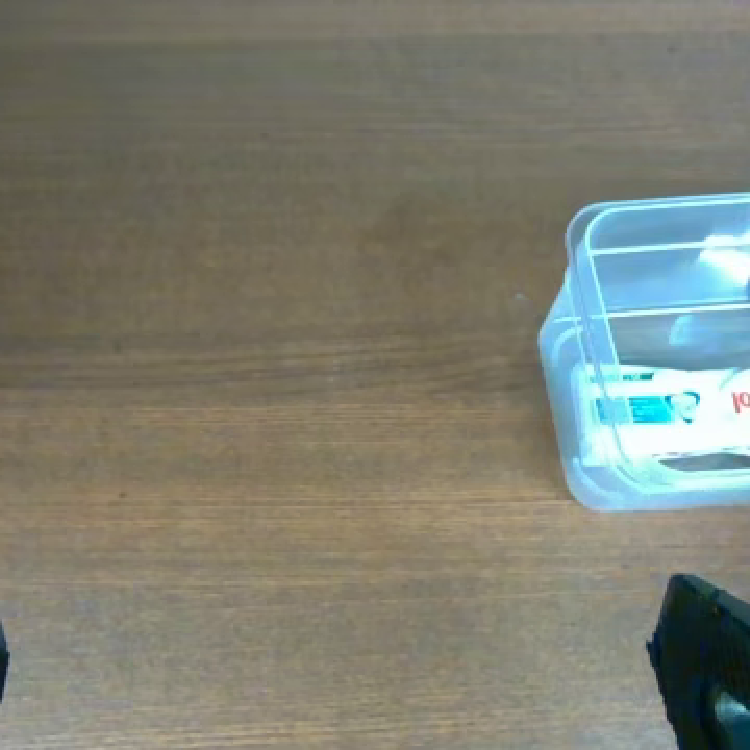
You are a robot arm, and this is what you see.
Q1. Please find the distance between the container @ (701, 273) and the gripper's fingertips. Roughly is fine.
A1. approx 341 millimeters

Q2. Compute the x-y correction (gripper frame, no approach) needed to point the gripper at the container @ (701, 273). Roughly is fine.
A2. right: 195 millimeters, then down: 37 millimeters

